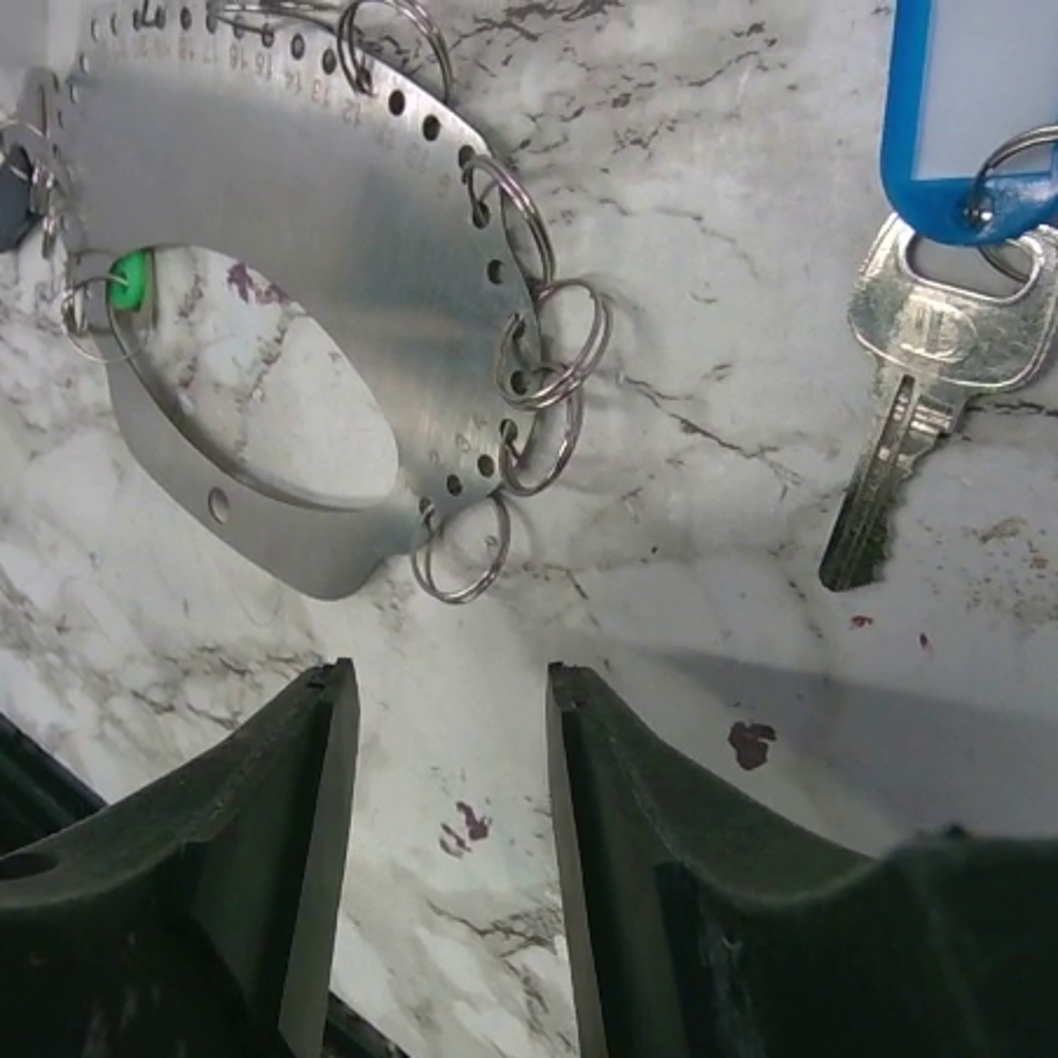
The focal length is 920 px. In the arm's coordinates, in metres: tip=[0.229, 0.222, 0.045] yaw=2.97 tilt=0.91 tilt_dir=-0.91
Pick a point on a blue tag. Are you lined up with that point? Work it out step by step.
Blue tag: at (1005, 97)
Spot straight below the gripper: (572, 634)
Error right in the picture ≈ 0.064 m
Error up in the picture ≈ 0.082 m
Picture right, in the arm's axes = (cos(yaw), sin(yaw)) = (cos(2.97), sin(2.97)) = (-0.985, 0.171)
Picture up, in the arm's axes = (-sin(yaw), cos(yaw)) = (-0.171, -0.985)
Move = error right · picture right + error up · picture up = 0.064 · (-0.985, 0.171) + 0.082 · (-0.171, -0.985) = (-0.077, -0.070) m
Goal = tip + move = (0.229, 0.222) + (-0.077, -0.070) = (0.152, 0.152) m
Distance to move = √((-0.077)² + (-0.070)²) = 0.104 m
Lined up (within 0.02 m)? 0.104 ≥ 0.02, so no
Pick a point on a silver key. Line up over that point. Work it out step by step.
Silver key: at (923, 387)
Spot straight below the gripper: (572, 634)
Error right in the picture ≈ 0.058 m
Error up in the picture ≈ 0.050 m
Picture right, in the arm's axes = (cos(yaw), sin(yaw)) = (cos(2.97), sin(2.97)) = (-0.985, 0.171)
Picture up, in the arm's axes = (-sin(yaw), cos(yaw)) = (-0.171, -0.985)
Move = error right · picture right + error up · picture up = 0.058 · (-0.985, 0.171) + 0.050 · (-0.171, -0.985) = (-0.066, -0.039) m
Goal = tip + move = (0.229, 0.222) + (-0.066, -0.039) = (0.163, 0.183) m
Distance to move = √((-0.066)² + (-0.039)²) = 0.077 m
Lined up already (within 0.02 m)? 0.077 ≥ 0.02, so no
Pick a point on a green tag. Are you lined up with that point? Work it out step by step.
Green tag: at (132, 282)
Spot straight below the gripper: (572, 634)
Error right in the picture ≈ -0.140 m
Error up in the picture ≈ 0.065 m
Picture right, in the arm's axes = (cos(yaw), sin(yaw)) = (cos(2.97), sin(2.97)) = (-0.985, 0.171)
Picture up, in the arm's axes = (-sin(yaw), cos(yaw)) = (-0.171, -0.985)
Move = error right · picture right + error up · picture up = -0.140 · (-0.985, 0.171) + 0.065 · (-0.171, -0.985) = (0.127, -0.088) m
Goal = tip + move = (0.229, 0.222) + (0.127, -0.088) = (0.356, 0.134) m
Distance to move = √(0.127² + (-0.088)²) = 0.155 m
Lined up (within 0.02 m)? 0.155 ≥ 0.02, so no
